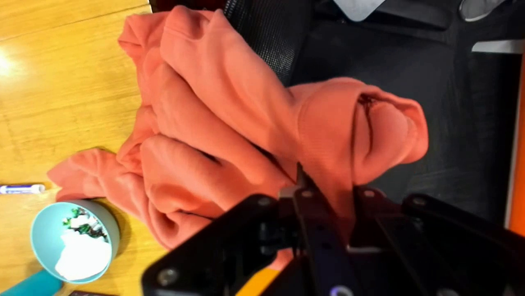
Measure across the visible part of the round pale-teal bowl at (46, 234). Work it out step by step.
Actual size: about 18.2 cm
Edge pixels: (31, 247), (120, 237)
Size in the image = sqrt((120 - 31)^2 + (247 - 237)^2) = 90 px
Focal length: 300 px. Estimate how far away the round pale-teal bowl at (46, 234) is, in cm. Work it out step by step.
Depth = focal length * actual size / size in the image = 300 * 18.2 / 90 = 60.7 cm
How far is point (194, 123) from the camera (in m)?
0.188
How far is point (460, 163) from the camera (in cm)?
132.6
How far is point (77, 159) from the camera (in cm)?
61.0
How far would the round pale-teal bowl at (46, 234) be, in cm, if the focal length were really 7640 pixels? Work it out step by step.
Depth = focal length * actual size / size in the image = 7640 * 18.2 / 90 = 1545.0 cm
